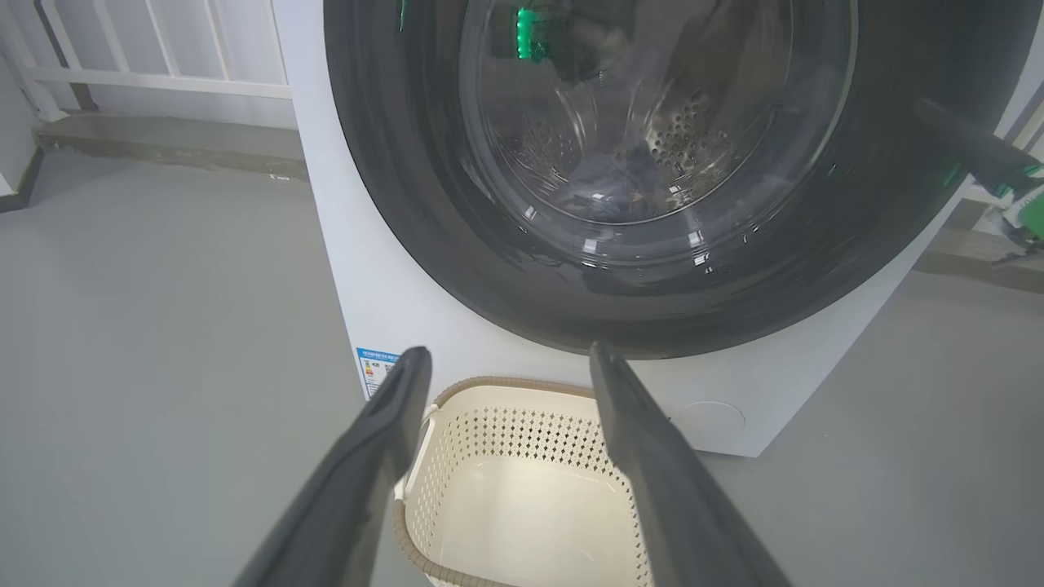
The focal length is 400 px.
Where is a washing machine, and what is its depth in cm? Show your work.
Position in the image: (727, 218)
Opposite edges: (322, 228), (938, 228)
Apparent size = 938 − 322 = 616 px
Real size ≈ 55.9 cm
Depth = focal length × real size ÷ apparent size = 400 × 55.9 ÷ 616 = 36.3 cm
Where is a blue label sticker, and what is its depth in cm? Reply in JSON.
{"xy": [375, 361], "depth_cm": 52.0}
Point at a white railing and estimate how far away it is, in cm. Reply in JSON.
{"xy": [245, 86], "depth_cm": 97.7}
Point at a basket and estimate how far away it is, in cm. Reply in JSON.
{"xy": [516, 514], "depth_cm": 48.6}
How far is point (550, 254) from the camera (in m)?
0.38
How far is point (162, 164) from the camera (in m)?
1.10
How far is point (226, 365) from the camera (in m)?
0.62
